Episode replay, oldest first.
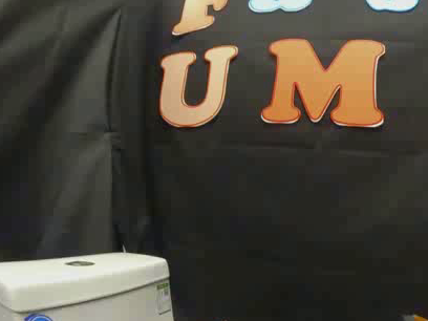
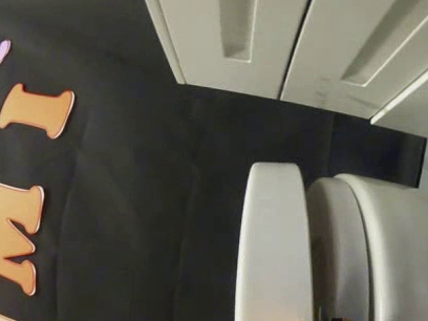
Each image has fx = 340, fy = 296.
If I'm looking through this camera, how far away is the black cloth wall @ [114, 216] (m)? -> 0.921 meters
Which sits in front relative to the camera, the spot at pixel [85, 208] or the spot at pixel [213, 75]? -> the spot at pixel [213, 75]
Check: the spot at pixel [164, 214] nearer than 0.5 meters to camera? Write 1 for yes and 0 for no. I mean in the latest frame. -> 0
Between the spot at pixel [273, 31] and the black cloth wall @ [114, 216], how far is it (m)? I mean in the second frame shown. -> 0.804 meters
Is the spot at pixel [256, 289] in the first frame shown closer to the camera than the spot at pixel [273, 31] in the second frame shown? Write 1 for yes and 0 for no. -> 0
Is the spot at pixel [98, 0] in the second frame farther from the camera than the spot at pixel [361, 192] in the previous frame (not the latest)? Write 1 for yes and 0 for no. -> 1
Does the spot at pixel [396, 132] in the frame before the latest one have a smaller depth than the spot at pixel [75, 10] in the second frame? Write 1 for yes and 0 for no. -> 1
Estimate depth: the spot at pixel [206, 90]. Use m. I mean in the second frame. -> 0.936 meters
